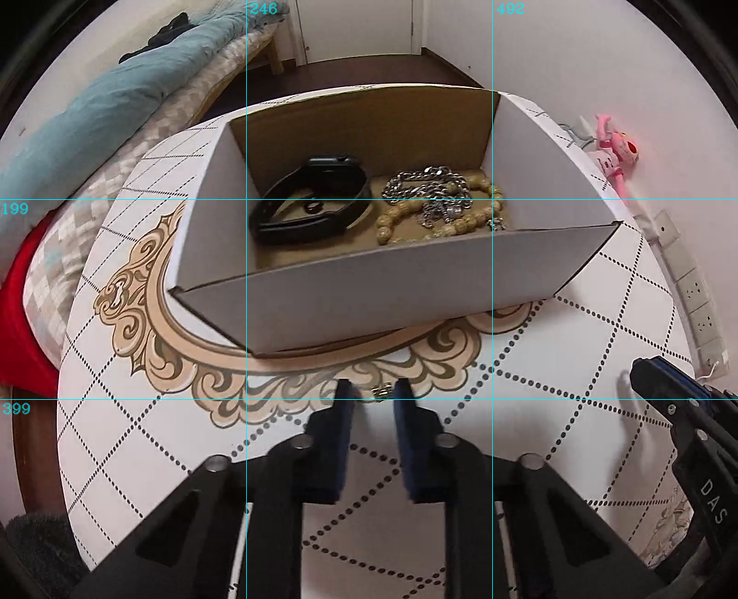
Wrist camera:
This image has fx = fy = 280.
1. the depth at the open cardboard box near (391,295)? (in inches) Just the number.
4.1
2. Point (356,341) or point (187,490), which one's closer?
point (187,490)
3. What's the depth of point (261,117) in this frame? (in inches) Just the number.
4.9
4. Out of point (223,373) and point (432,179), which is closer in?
point (223,373)
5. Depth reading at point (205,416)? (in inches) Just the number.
4.9
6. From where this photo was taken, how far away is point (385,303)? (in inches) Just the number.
4.3
